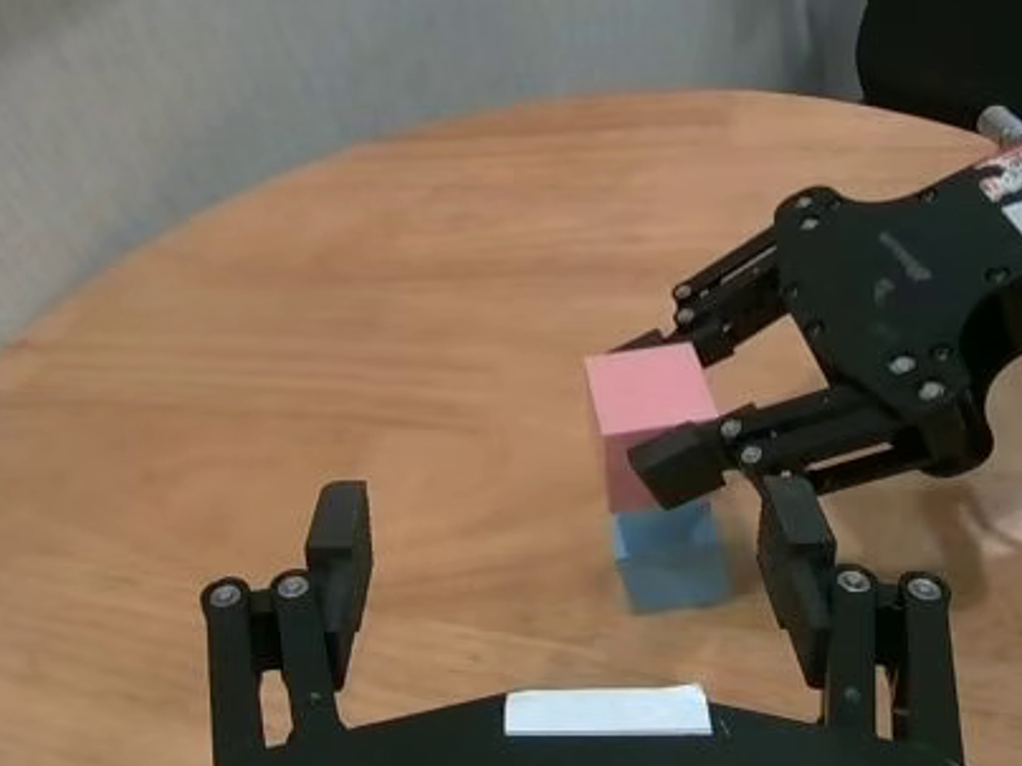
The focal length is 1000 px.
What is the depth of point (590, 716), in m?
0.110
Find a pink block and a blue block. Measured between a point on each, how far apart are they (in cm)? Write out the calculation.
Pink block: pixel (646, 390), depth ≈ 25.6 cm
Blue block: pixel (669, 549), depth ≈ 28.0 cm
Difference across the image ≈ 5.0 cm
Depth difference = 28.0 - 25.6 = 2.4 cm
Straight-line distance = √(difference across the image² + depth difference²) = √(5.0² + 2.4²) = 5.5 cm
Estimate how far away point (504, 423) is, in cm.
37.3
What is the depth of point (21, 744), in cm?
31.7
